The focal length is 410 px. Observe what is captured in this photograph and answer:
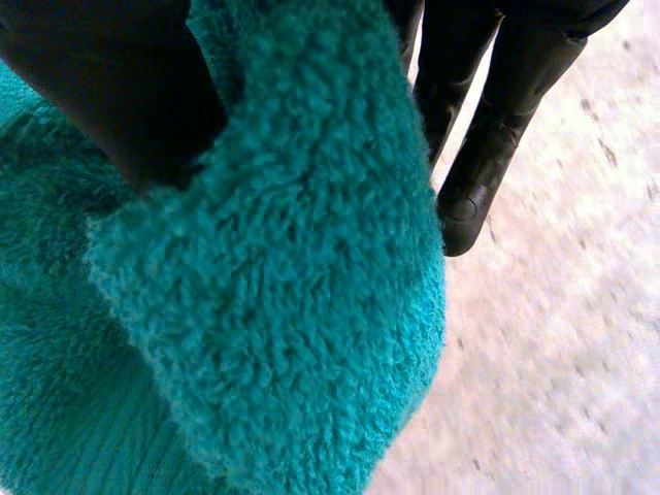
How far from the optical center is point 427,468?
0.45m

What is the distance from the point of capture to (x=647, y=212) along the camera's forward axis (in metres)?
0.54

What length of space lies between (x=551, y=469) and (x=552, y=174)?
0.36 m

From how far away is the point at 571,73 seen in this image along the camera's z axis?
0.58 metres

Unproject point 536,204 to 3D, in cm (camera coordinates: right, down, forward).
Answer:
(27.5, -5.2, 52.8)

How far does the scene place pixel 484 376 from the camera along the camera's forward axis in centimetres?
47.2

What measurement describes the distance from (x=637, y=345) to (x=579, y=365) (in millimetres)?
83

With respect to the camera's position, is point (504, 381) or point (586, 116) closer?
point (504, 381)

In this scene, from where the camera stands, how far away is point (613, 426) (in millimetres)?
472

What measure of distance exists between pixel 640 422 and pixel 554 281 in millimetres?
188

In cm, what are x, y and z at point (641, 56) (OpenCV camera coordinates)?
(46.6, -27.8, 59.6)

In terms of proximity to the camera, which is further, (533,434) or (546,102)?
(546,102)

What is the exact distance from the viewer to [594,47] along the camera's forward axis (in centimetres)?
59.2

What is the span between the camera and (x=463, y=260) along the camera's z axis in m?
0.50

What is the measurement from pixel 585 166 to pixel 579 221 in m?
0.08

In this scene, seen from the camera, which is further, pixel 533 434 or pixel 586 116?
pixel 586 116

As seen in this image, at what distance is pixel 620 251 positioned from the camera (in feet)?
1.72

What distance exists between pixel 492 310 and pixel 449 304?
54 mm

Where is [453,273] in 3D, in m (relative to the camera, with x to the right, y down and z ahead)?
(0.155, 0.036, 0.499)

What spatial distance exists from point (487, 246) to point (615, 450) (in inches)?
10.77

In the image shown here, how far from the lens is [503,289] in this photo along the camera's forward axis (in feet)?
1.64
